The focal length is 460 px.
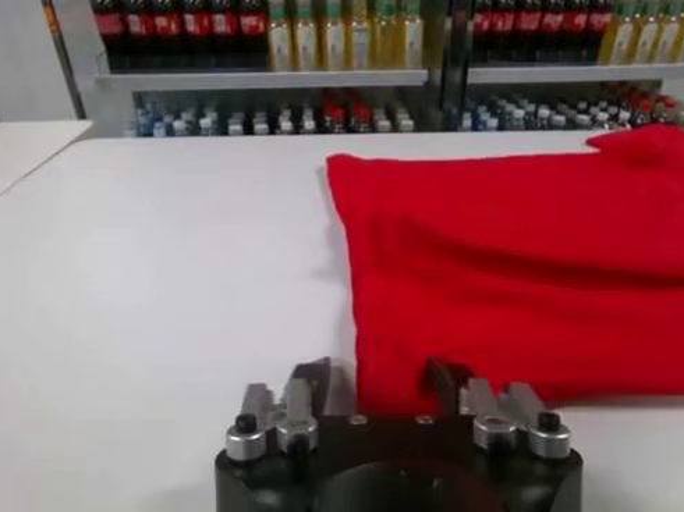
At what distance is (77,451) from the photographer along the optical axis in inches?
7.81

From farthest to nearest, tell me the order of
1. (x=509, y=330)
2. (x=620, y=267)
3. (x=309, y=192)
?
(x=309, y=192) → (x=620, y=267) → (x=509, y=330)

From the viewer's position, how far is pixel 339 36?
1233 millimetres

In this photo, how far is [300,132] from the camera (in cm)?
134.2

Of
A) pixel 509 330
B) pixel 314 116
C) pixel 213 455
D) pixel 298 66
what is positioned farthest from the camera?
pixel 314 116

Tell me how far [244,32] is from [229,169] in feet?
2.942

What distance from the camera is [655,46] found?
132.2cm

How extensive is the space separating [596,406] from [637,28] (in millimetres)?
1488

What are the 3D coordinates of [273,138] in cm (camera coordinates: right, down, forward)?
(-8.0, -13.9, 54.7)

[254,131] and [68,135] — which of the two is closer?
[68,135]

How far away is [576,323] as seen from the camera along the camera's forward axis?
0.257m

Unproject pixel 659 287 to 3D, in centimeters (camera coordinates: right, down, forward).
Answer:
(20.5, 2.0, 28.9)

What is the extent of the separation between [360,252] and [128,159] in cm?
31.6

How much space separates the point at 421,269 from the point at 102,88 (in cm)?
122.9

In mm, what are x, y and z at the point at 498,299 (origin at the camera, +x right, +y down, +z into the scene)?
(95, 27, 276)

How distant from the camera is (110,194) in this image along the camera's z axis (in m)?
0.422

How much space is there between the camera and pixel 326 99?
1.446 m

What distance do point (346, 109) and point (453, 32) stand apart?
381mm

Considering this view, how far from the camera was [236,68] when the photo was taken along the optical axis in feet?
4.061

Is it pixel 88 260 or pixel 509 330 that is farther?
pixel 88 260

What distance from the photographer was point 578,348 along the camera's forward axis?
0.239 metres

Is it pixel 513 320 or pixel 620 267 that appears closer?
pixel 513 320

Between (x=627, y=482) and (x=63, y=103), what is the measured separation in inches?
86.15
